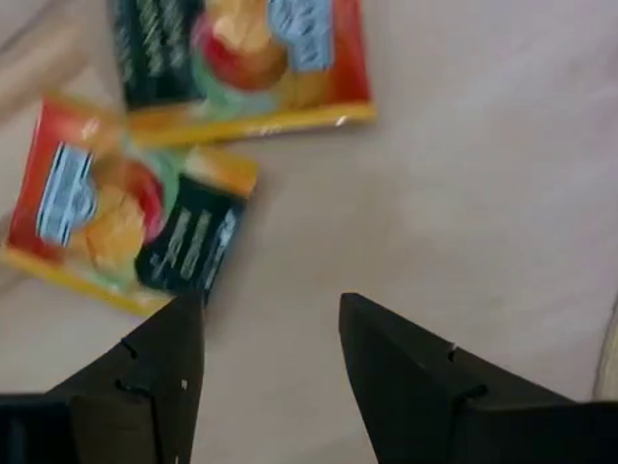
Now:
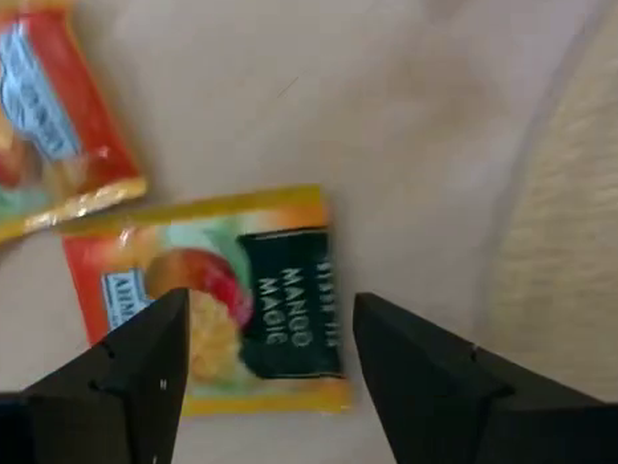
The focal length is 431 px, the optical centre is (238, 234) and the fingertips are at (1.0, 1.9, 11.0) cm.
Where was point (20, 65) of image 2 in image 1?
out of view
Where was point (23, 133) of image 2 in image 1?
[281, 39]
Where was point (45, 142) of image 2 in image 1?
[300, 52]
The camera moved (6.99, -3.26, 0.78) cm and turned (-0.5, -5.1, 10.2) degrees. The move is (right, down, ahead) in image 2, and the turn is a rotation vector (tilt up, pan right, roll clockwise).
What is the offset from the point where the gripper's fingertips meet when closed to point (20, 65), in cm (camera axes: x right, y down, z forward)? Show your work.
Match in image 1: out of view, so can't triangulate
Estimated depth ≈ 11.0 cm
Right of the camera = (x - centre x) × depth / focal length = (20 - 238) × 11.0 / 431 = -5.6 cm
Down from the camera = (y - centre y) × depth / focal length = (65 - 234) × 11.0 / 431 = -4.3 cm
From the fingertips = (right, down, depth) - fingertips = (-5.6, -4.3, 11.0) - (1.0, 1.9, 11.0) = (-6.6, -6.2, 0.0) cm
Between the fingers? no
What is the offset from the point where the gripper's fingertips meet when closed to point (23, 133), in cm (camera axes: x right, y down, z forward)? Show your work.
Match in image 1: (281, 39)
Lens distortion: small
Without the rotation = (281, 39) rotated by (0.5, 5.1, -10.2) degrees = (284, 25)
Disparity in x = 284 - 23 = 261 px
Pixels from centre = 284 - 238 = 46 px
Depth = (focal length × move right - pixels from centre × move ahead) / disparity = (431 × 6.99 - 46 × 0.78) / 261 = (3012.69 - 35.88) / 261 = 2976.81 / 261 = 11.4 cm
Right of the camera = (x - centre x) × depth / focal length = (23 - 238) × 11.4 / 431 = -5.7 cm
Down from the camera = (y - centre y) × depth / focal length = (133 - 234) × 11.4 / 431 = -2.7 cm
From the fingertips = (right, down, depth) - fingertips = (-5.7, -2.7, 11.4) - (1.0, 1.9, 11.0) = (-6.7, -4.6, 0.4) cm
Between the fingers? no
